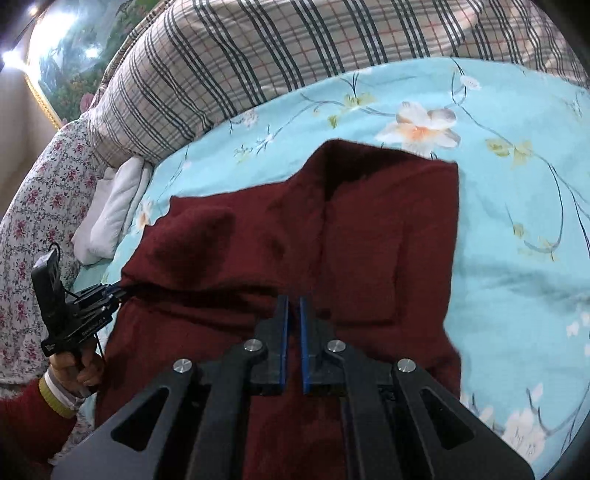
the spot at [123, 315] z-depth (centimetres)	28.7
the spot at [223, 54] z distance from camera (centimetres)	30.2
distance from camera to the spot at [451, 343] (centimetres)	9.2
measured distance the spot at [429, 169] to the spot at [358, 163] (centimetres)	7.4
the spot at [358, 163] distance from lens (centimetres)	21.5
